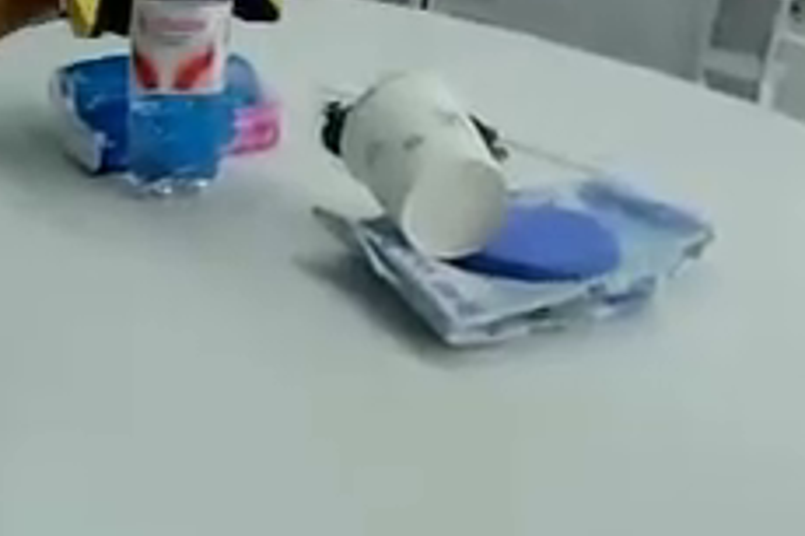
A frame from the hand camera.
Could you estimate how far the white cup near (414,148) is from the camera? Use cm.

33.6

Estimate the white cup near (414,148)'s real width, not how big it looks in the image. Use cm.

5.7

